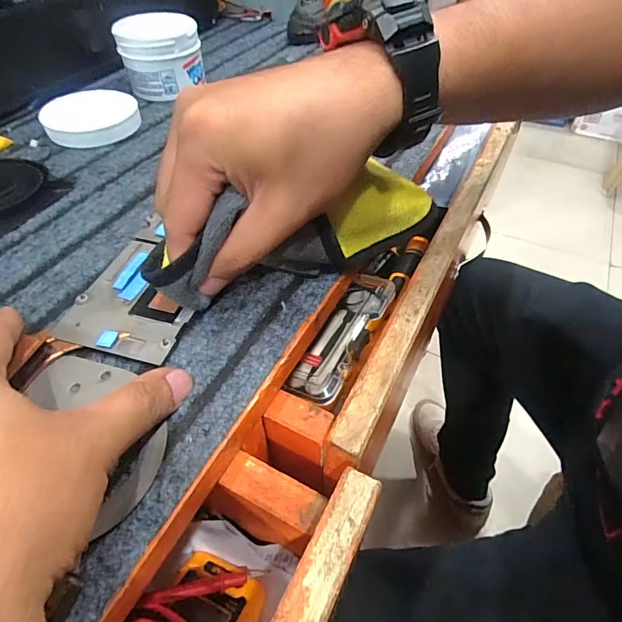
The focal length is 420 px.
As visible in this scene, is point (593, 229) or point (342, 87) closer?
point (342, 87)

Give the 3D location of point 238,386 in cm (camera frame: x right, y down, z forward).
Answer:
(-3.5, 3.7, 20.3)

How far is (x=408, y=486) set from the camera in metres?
0.910

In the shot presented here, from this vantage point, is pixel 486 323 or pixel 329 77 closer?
pixel 329 77

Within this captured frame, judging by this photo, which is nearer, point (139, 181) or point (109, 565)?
point (109, 565)

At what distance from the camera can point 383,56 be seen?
17.9 centimetres

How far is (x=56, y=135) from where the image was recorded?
34.7 cm

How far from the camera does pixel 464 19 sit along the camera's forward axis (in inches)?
7.61

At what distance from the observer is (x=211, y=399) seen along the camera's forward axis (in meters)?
0.199

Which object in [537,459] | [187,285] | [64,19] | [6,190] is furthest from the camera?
[537,459]

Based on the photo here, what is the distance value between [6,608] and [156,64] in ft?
1.389

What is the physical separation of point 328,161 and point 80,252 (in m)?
0.177

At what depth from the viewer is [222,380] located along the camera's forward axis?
0.205m

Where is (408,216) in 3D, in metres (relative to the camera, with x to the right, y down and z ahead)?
(0.061, -0.059, 0.257)

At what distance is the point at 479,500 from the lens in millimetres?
788

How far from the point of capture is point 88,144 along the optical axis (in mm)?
351

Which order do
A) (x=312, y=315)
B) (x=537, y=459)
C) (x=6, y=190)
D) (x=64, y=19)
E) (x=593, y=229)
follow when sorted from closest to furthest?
1. (x=312, y=315)
2. (x=6, y=190)
3. (x=64, y=19)
4. (x=537, y=459)
5. (x=593, y=229)

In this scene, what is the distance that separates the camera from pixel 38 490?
107mm

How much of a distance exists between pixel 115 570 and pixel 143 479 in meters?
0.032

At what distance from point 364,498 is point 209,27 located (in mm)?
604

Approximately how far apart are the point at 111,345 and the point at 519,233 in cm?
157.8

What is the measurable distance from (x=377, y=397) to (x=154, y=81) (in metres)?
0.369

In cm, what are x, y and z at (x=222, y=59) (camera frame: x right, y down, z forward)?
(-10.3, -29.3, 48.6)
